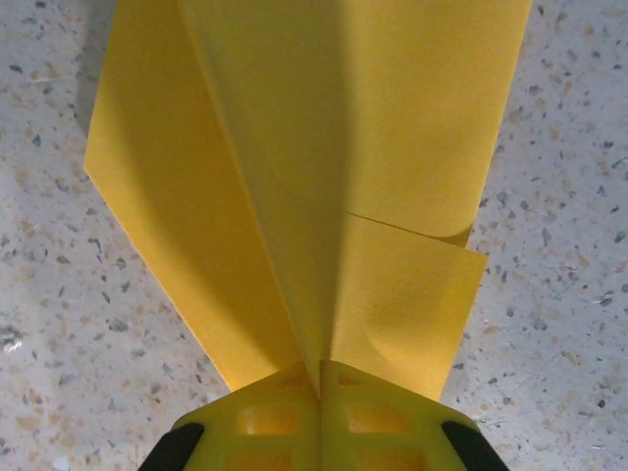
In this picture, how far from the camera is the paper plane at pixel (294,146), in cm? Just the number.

9.2

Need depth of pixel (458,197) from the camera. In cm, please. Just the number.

9.3

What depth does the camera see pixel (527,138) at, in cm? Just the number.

9.5

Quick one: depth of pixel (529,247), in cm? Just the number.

9.7

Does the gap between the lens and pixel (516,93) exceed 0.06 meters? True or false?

true

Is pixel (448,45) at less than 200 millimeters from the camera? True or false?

true

